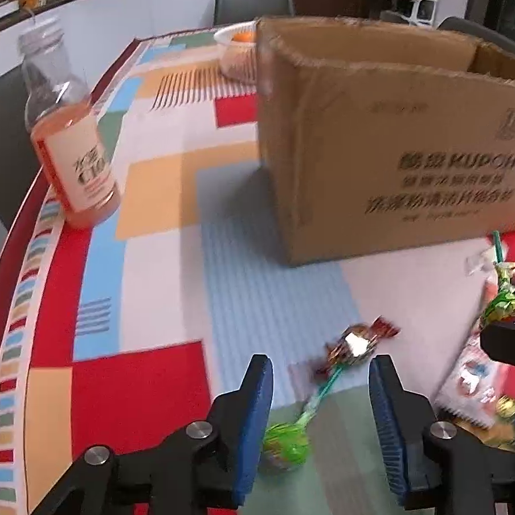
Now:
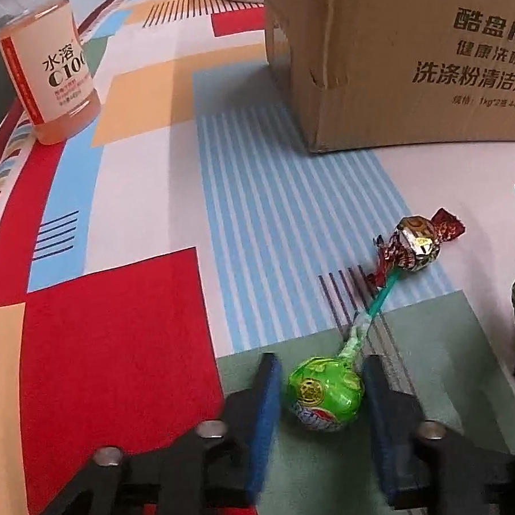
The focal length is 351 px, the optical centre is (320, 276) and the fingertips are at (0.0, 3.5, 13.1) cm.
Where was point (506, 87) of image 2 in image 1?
[450, 203]
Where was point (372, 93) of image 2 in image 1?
[333, 224]
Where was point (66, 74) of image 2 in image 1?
[93, 175]
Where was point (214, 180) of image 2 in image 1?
[215, 288]
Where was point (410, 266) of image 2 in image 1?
[351, 362]
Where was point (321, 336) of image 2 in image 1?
[286, 409]
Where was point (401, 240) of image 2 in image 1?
[345, 343]
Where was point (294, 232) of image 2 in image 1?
[273, 332]
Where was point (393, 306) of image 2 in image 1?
[339, 389]
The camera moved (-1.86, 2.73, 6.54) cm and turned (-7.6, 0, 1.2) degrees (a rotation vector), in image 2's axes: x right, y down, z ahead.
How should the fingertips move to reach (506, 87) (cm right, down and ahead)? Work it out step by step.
Same point in image 1: (450, 203)
Lens distortion: too large to triangulate
Depth by eye ~ 17.0 cm
Right of the camera ~ 11.4 cm
Down from the camera ~ -11.6 cm
Offset = (right, down, depth) - fingertips = (11.4, -11.6, 17.0) - (0.0, 3.5, 13.1) = (11.4, -15.1, 3.9) cm
Between the fingers? no
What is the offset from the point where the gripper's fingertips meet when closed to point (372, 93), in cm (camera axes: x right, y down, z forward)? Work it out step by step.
Same point in image 1: (333, 224)
Lens distortion: too large to triangulate
Depth by eye ~ 15.9 cm
Right of the camera ~ 2.6 cm
Down from the camera ~ -9.3 cm
Offset = (right, down, depth) - fingertips = (2.6, -9.3, 15.9) - (0.0, 3.5, 13.1) = (2.6, -12.8, 2.8) cm
Between the fingers? no
